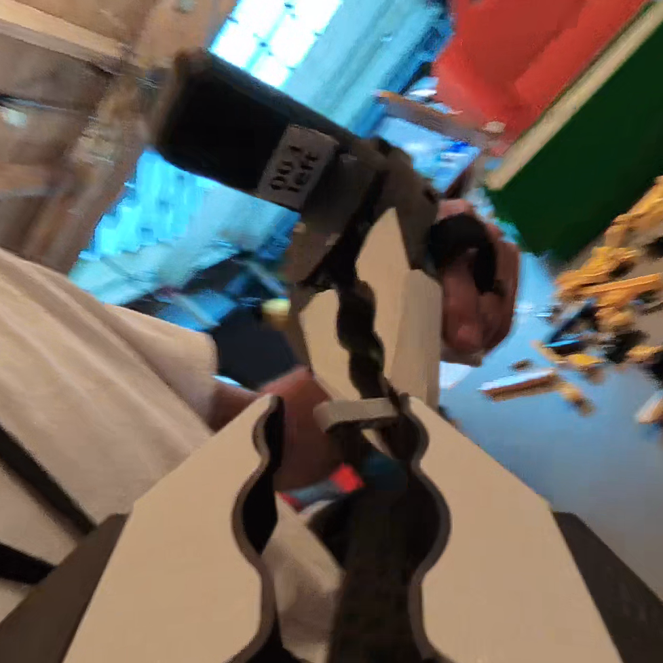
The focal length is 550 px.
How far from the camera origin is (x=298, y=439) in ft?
1.491

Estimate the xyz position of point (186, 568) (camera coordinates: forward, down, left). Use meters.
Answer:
(0.077, 0.036, 0.022)

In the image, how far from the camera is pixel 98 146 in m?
5.186

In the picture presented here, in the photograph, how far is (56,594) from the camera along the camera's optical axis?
0.073 meters

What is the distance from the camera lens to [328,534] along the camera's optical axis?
18.71 inches

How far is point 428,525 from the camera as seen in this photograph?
0.093 meters

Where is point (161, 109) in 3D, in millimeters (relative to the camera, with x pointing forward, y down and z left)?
(248, -83, 67)

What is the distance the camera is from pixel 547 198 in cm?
54.9

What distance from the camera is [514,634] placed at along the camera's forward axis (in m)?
0.064

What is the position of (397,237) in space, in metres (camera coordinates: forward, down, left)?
(0.230, -0.033, -0.026)

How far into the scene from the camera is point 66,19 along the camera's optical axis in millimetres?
4514

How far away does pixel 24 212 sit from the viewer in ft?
17.370
